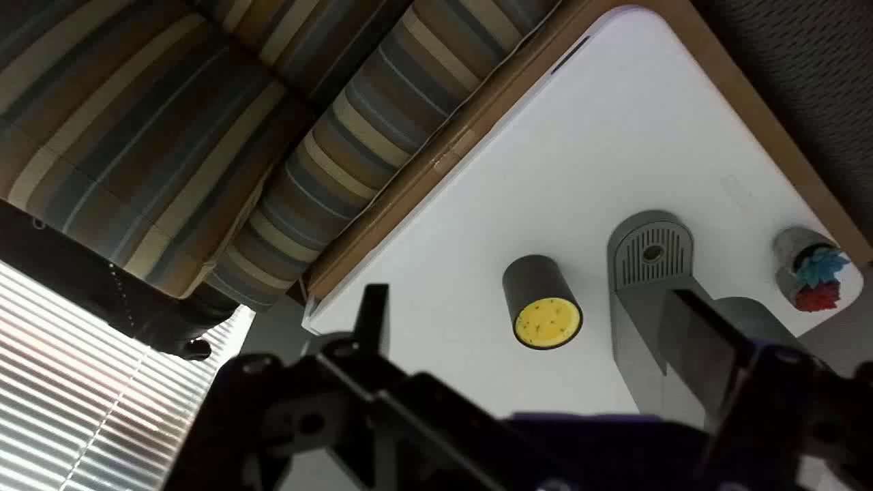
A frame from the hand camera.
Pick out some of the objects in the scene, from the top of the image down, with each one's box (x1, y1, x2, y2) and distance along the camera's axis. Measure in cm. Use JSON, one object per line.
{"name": "striped sofa", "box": [0, 0, 557, 310], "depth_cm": 69.6}
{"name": "gray plastic device", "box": [608, 211, 802, 428], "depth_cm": 69.1}
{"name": "small potted succulent", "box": [773, 227, 850, 312], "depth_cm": 67.6}
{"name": "white window blind", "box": [0, 263, 254, 491], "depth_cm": 91.9}

